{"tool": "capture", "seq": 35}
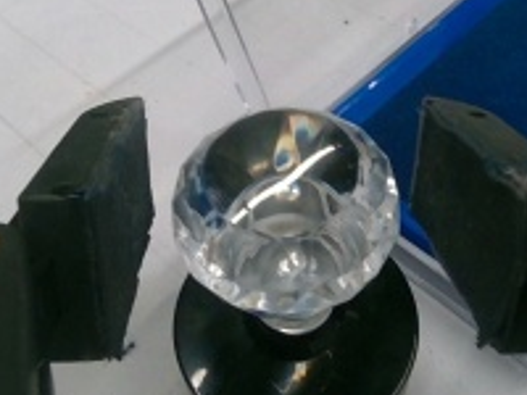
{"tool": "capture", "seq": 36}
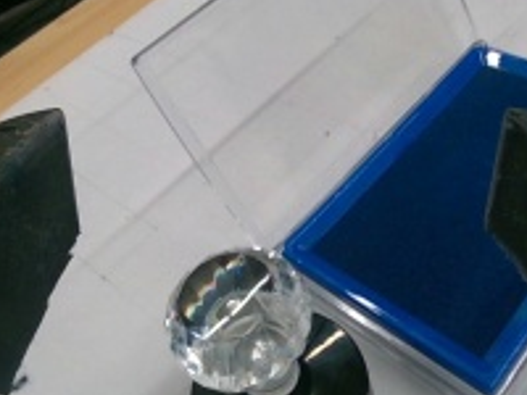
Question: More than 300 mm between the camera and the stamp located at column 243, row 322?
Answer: No

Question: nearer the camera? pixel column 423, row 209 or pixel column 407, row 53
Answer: pixel column 423, row 209

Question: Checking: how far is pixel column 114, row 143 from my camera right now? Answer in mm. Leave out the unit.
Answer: 291

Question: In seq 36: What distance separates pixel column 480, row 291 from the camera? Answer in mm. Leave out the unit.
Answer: 179

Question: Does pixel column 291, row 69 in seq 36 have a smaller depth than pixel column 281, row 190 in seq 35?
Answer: No

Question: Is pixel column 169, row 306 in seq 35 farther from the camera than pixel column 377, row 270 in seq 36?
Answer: No

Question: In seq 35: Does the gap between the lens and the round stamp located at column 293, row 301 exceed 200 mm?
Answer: No

